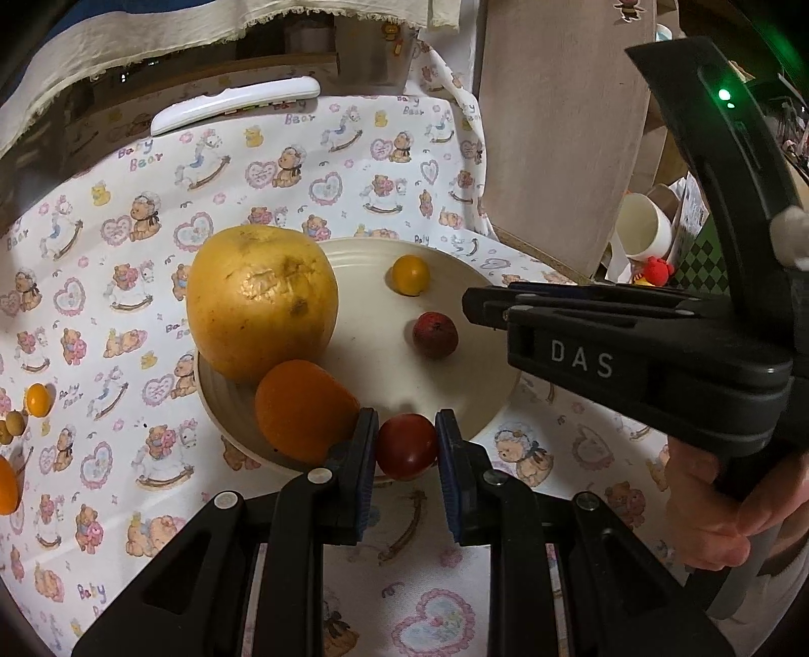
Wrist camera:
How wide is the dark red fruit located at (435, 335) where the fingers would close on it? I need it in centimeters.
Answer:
2.7 centimeters.
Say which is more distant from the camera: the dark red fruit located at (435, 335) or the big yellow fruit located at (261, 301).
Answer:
The dark red fruit.
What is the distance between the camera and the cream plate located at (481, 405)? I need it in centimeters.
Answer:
15.3 centimeters.
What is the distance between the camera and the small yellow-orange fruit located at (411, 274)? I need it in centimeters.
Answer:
21.6 centimeters.
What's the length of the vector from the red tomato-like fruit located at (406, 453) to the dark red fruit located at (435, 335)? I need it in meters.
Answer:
0.085 meters.
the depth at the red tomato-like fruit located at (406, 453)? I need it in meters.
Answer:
0.102 meters.
